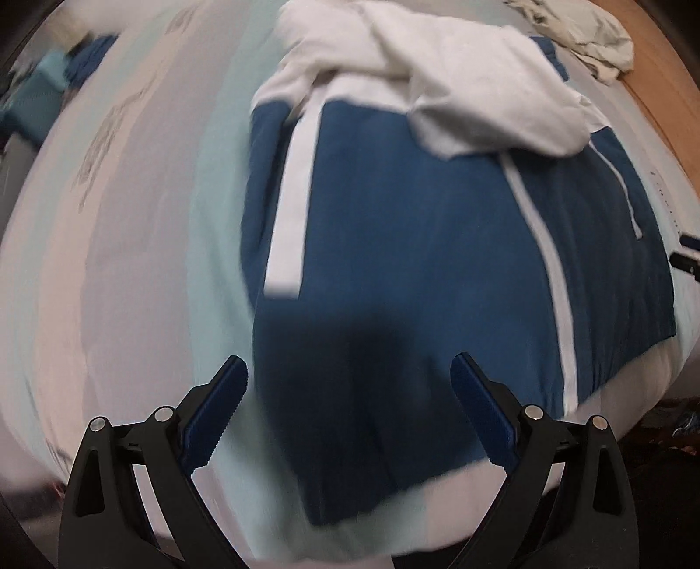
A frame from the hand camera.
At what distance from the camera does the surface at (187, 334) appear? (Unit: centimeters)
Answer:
Roughly 18.1 cm from the viewpoint.
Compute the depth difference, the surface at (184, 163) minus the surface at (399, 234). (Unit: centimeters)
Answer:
By about 4.0 cm.
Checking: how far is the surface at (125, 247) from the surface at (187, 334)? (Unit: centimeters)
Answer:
Close to 12.5 cm.
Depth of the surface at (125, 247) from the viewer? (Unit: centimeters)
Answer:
Somewhere near 20.1 cm.
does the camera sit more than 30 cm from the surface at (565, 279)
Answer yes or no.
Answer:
No
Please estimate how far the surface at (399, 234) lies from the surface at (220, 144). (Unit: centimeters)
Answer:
roughly 19.9 cm
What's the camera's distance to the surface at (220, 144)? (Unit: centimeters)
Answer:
The surface at (220, 144) sits about 22.2 cm away.
